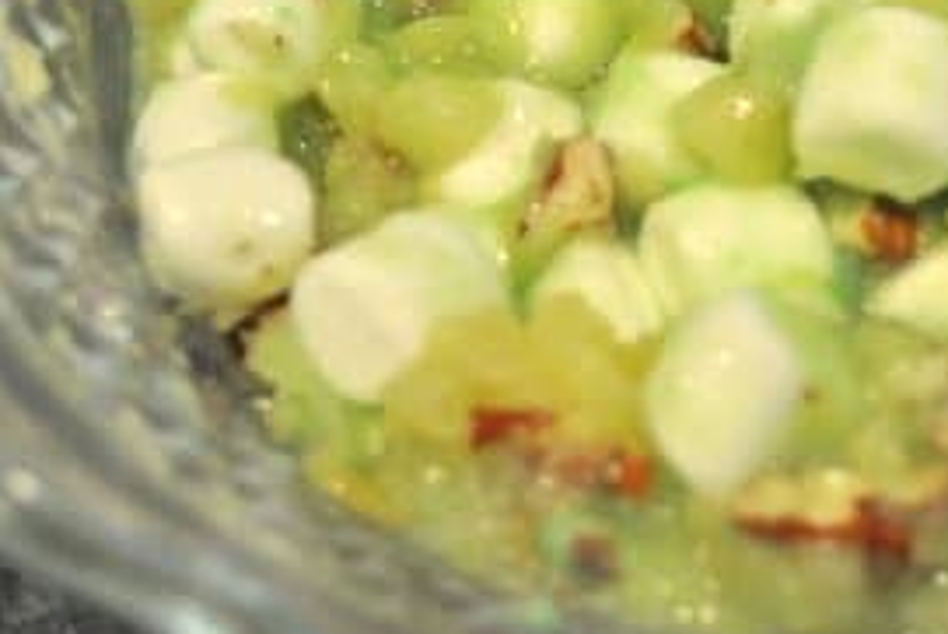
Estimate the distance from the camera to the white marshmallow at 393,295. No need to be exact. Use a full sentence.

The distance from the camera to the white marshmallow at 393,295 is 23cm.

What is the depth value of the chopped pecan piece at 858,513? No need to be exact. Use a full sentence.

By my estimate, the chopped pecan piece at 858,513 is 22cm from the camera.

